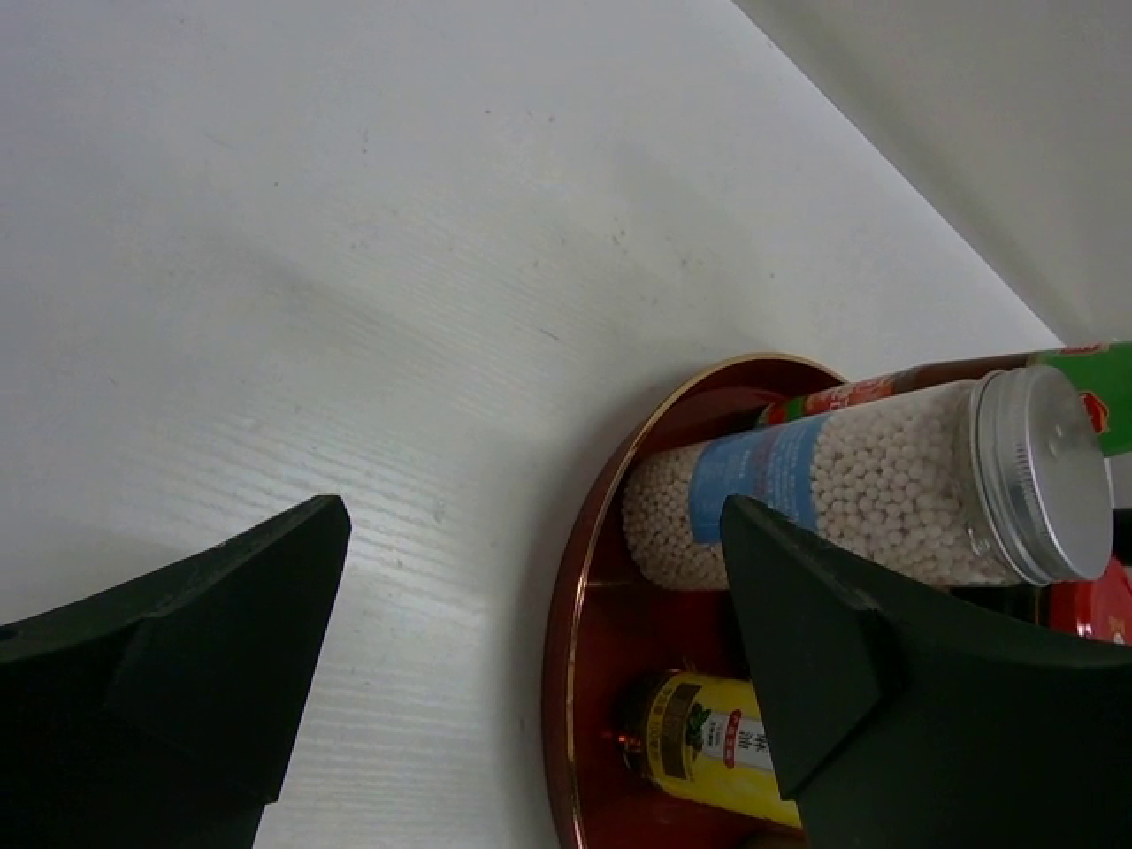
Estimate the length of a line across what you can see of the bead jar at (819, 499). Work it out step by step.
Physical size ≈ 15.3 cm
Opposite edges: (623, 521), (1105, 468)
Size in the image = √((1105 - 623)² + (521 - 468)²) = 485 px
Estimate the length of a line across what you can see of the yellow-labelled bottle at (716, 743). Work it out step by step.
Physical size ≈ 4.1 cm
Opposite edges: (701, 801), (733, 680)
Size in the image = √((733 - 701)² + (801 - 680)²) = 125 px
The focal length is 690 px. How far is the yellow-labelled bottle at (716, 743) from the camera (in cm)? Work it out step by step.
Distance = focal length × physical size / size in the image = 690 × 4.1 / 125 = 22.6 cm
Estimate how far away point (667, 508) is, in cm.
25.7
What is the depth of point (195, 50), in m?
0.214
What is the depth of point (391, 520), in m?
0.225
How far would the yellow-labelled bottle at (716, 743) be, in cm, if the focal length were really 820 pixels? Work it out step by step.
Distance = focal length × physical size / size in the image = 820 × 4.1 / 125 = 26.9 cm
